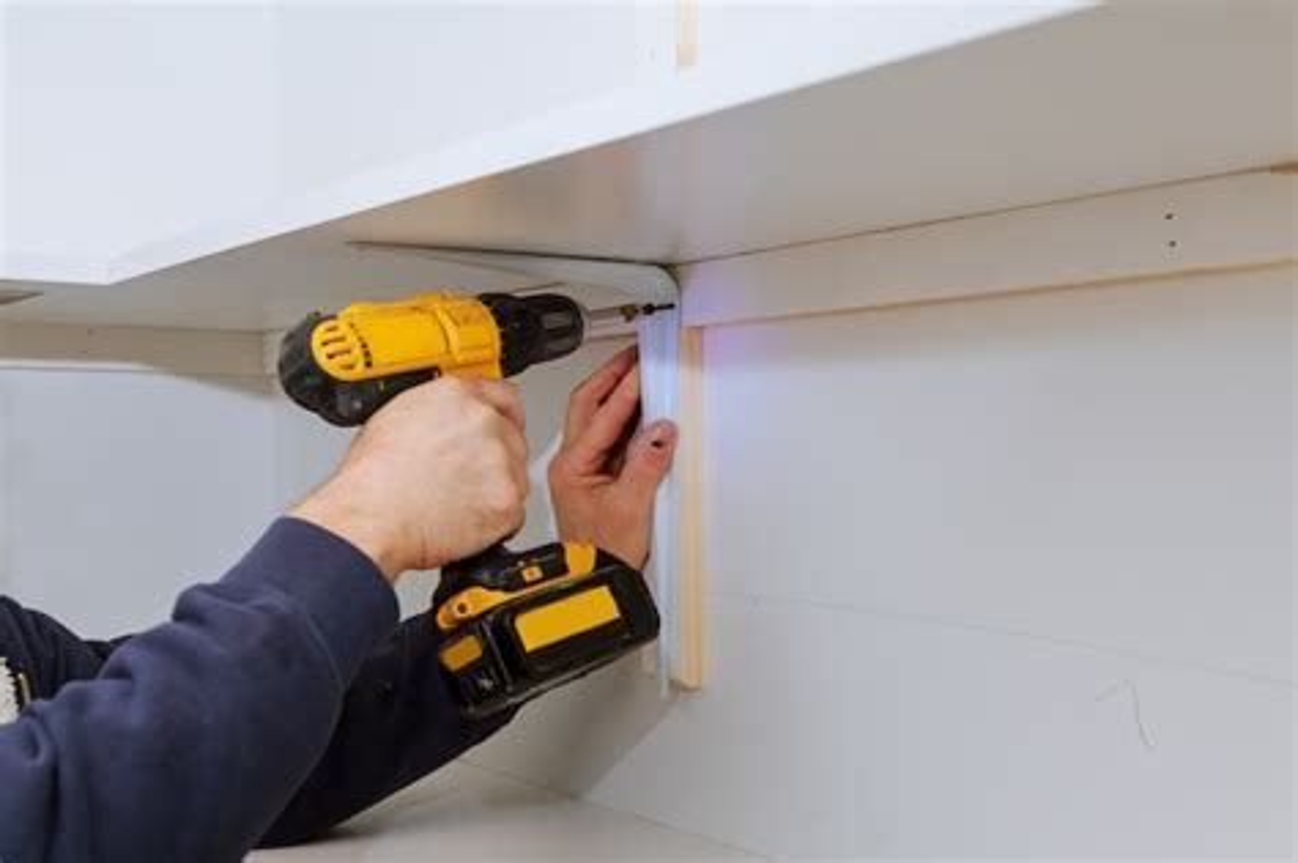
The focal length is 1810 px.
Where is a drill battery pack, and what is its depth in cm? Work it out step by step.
Pixel: (538, 620)
Endpoints: (439, 650), (647, 587)
Apparent size = √((647 − 439)² + (650 − 587)²) = 217 px
Real size ≈ 11.2 cm
Distance from the camera = focal length × real size ÷ apparent size = 1810 × 11.2 ÷ 217 = 93.4 cm
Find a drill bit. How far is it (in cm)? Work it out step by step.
Pixel: (620, 313)
Endpoints: (587, 319), (672, 305)
Apparent size = √((672 − 587)² + (319 − 305)²) = 86 px
Real size ≈ 4.9 cm
Distance from the camera = focal length × real size ÷ apparent size = 1810 × 4.9 ÷ 86 = 103.1 cm
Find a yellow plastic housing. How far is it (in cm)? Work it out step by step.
Pixel: (409, 338)
Endpoints: (313, 343), (499, 335)
Apparent size = √((499 − 313)² + (343 − 335)²) = 186 px
Real size ≈ 9.1 cm
Distance from the camera = focal length × real size ÷ apparent size = 1810 × 9.1 ÷ 186 = 88.6 cm
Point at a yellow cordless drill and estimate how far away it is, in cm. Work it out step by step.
Pixel: (499, 584)
Endpoints: (401, 305), (570, 678)
Apparent size = √((570 − 401)² + (678 − 305)²) = 409 px
Real size ≈ 20.9 cm
Distance from the camera = focal length × real size ÷ apparent size = 1810 × 20.9 ÷ 409 = 92.5 cm
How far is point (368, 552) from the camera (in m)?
0.793
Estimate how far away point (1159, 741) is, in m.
0.828
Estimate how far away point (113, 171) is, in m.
1.388
